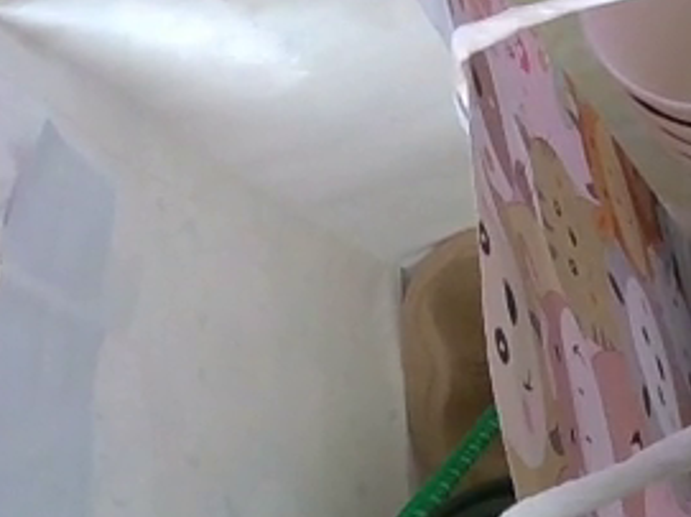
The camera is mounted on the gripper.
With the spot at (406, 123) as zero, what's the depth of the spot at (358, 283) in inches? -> About 3.2 inches further away.
